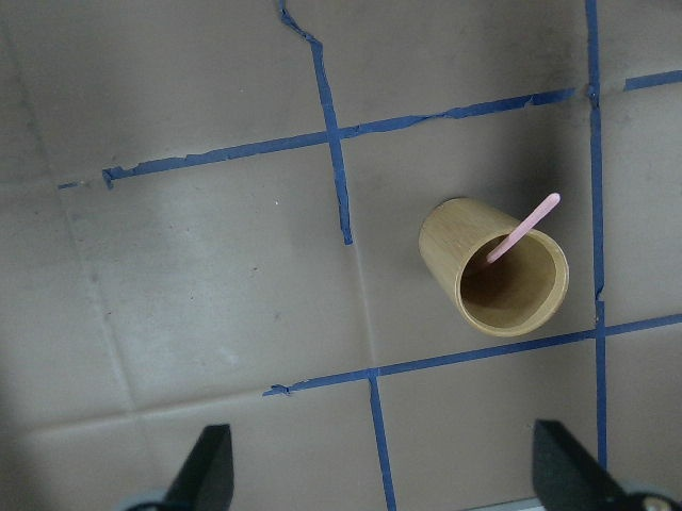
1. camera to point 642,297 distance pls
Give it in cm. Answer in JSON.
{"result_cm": 49.6}
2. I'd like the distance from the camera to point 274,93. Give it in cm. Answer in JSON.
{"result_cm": 42.5}
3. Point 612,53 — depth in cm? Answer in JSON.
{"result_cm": 43.1}
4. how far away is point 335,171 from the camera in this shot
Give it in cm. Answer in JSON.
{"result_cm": 44.6}
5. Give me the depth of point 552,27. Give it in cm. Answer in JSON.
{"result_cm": 42.3}
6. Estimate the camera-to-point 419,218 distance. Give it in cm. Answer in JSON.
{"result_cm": 46.2}
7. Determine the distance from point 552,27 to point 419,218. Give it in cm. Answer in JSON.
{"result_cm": 20.0}
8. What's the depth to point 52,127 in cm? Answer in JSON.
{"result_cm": 42.3}
